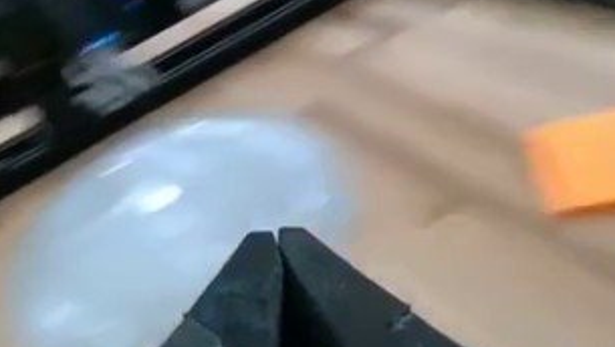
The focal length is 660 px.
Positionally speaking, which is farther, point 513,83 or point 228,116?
point 228,116

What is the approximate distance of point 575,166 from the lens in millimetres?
378

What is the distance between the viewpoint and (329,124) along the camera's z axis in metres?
0.503

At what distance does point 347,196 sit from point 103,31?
2280mm

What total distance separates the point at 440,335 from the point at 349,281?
16mm

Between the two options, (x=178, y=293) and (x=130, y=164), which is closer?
(x=178, y=293)

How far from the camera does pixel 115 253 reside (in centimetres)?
45.2

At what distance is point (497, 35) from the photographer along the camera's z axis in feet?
1.742

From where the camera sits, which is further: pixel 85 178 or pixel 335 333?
pixel 85 178

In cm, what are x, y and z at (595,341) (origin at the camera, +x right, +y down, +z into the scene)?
(12.1, 7.1, 29.8)

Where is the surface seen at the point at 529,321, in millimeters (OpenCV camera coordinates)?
(99, 67, 315)

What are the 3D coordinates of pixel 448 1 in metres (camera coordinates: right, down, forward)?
(0.124, -0.155, 0.606)

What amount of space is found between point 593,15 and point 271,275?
0.494 m

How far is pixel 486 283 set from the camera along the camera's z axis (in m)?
0.340

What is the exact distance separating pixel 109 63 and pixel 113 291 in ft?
1.009

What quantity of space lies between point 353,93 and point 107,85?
250 mm

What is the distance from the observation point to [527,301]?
32.4 centimetres

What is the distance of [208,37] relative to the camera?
2.198 ft

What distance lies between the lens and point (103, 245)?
46.3cm

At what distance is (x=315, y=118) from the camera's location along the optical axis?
517mm

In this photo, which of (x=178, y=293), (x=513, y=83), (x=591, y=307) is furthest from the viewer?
(x=513, y=83)

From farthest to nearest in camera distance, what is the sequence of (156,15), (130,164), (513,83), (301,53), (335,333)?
(156,15)
(301,53)
(130,164)
(513,83)
(335,333)

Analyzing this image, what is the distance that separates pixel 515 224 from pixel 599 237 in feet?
0.132
